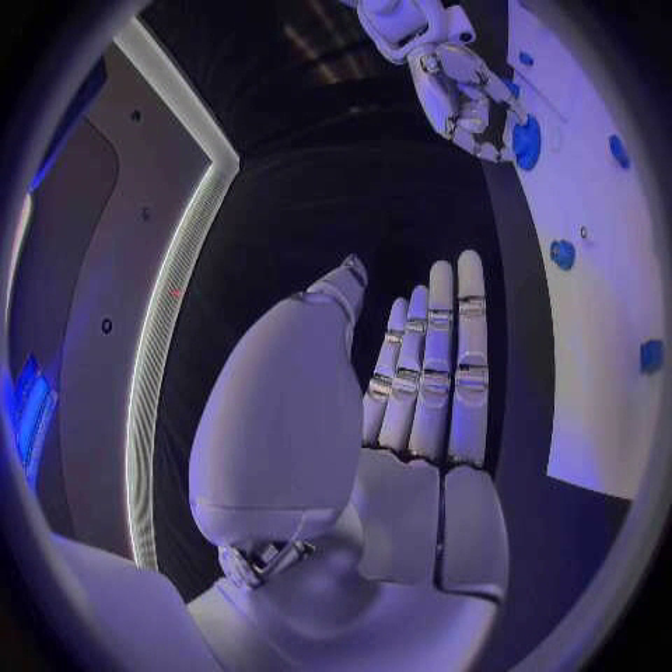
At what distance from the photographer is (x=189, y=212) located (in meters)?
1.06

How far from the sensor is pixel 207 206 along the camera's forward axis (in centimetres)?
115.3

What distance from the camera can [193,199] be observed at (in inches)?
42.14

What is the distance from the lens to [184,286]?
3.476 ft

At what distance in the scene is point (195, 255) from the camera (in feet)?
3.64
